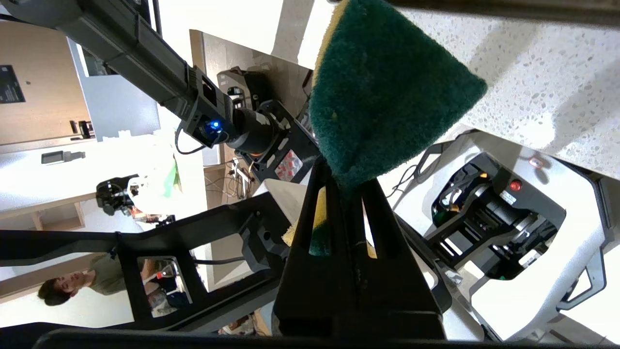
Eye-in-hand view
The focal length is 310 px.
the point at column 273, row 79 depth estimate (cm) = 225.4
closest to lens, the sponge at pixel column 382, row 87 or the point at column 531, row 200 = sponge at pixel column 382, row 87
the sponge at pixel column 382, row 87 to the point at column 273, row 79 straight line (cm) = 227.7
